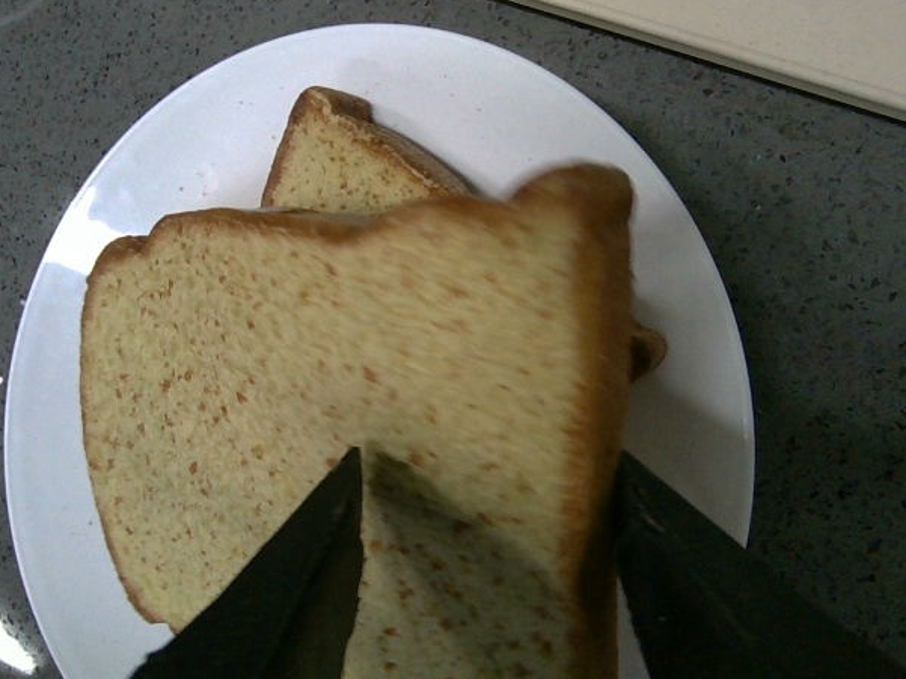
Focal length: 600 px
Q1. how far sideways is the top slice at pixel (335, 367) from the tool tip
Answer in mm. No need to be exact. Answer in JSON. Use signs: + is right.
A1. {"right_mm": -24}

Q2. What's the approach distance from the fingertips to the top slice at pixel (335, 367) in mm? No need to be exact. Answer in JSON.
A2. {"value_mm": 15}

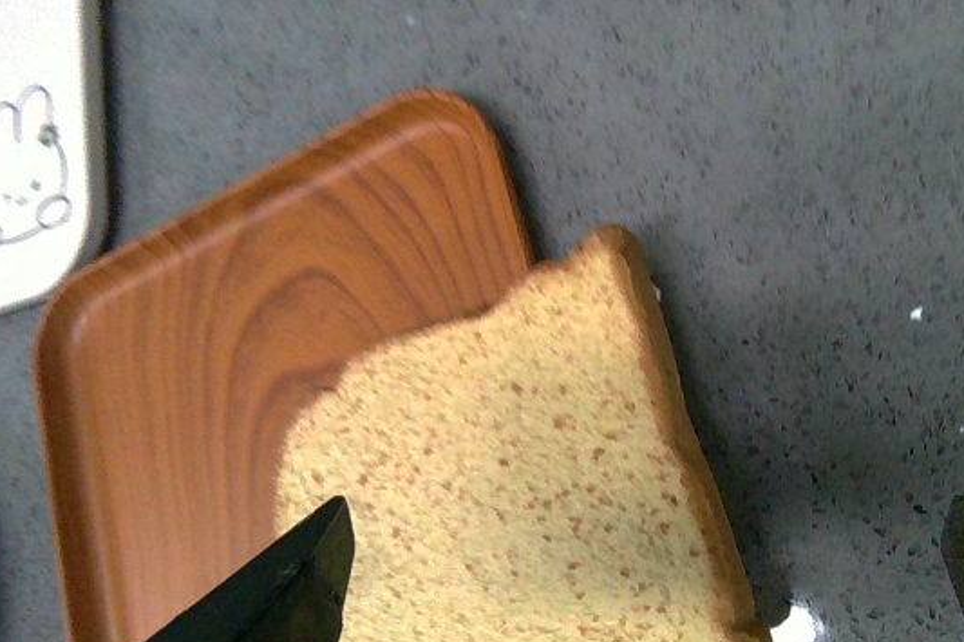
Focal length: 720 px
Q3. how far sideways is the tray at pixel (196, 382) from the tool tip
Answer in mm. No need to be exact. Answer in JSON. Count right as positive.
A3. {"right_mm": -151}

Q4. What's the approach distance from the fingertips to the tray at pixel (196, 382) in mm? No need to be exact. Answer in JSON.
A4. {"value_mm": 153}

